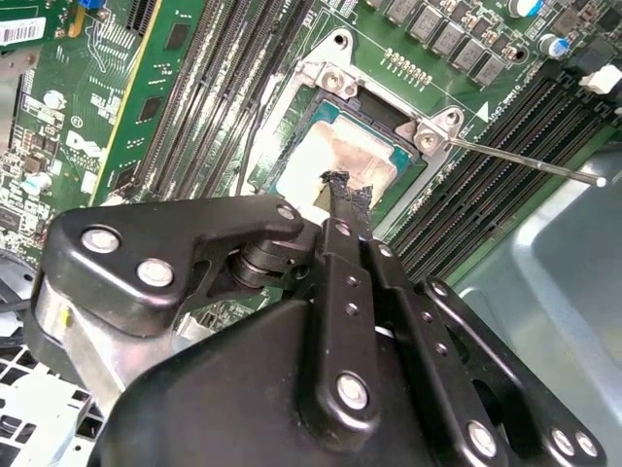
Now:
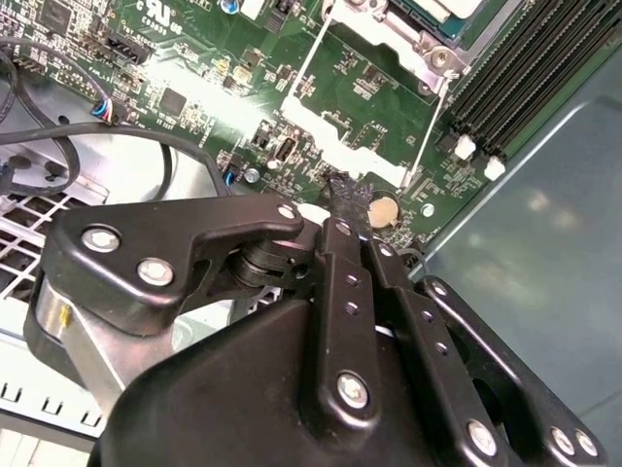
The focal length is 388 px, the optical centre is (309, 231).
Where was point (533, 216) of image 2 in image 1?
hidden
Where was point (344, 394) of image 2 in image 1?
on the gripper
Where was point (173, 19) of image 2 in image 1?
hidden
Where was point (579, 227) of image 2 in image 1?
hidden
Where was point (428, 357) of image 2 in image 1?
on the gripper
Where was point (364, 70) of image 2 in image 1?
hidden
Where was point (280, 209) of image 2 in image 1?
on the gripper
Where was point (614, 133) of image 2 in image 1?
hidden
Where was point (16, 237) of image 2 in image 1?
out of view
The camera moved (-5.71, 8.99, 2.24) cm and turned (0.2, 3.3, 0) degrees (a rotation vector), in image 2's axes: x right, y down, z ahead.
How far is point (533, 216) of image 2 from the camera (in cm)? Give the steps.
In image 1: hidden, so can't triangulate
Depth by eye ~ 17.7 cm
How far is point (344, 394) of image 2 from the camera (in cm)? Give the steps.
In image 1: it moves with the camera, so can't triangulate
Depth by eye ~ 6.1 cm
